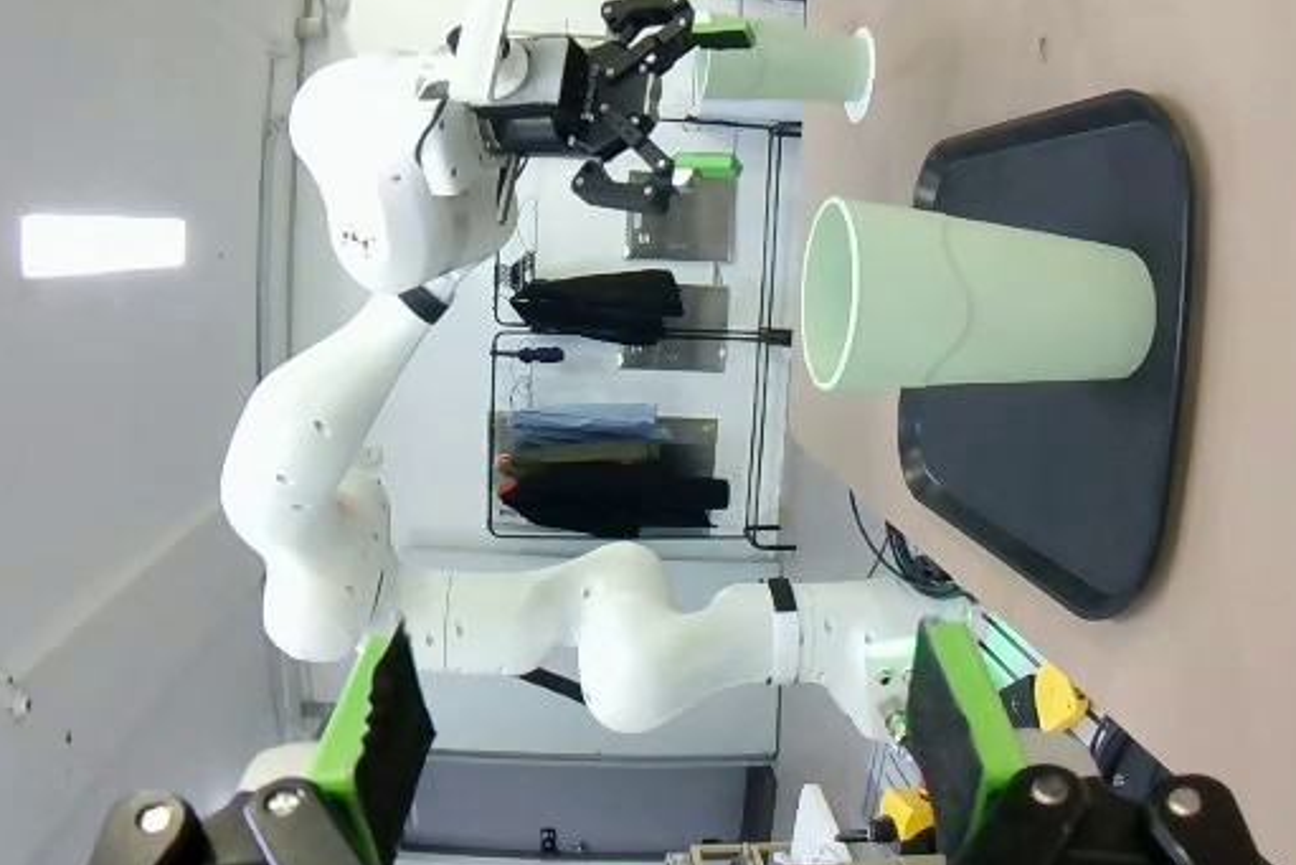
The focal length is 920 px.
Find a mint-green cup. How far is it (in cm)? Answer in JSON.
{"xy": [914, 298], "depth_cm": 36.9}
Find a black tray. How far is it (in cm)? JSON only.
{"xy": [1051, 475], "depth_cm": 48.7}
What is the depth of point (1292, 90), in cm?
29.0
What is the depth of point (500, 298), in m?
4.093
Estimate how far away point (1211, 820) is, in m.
0.085
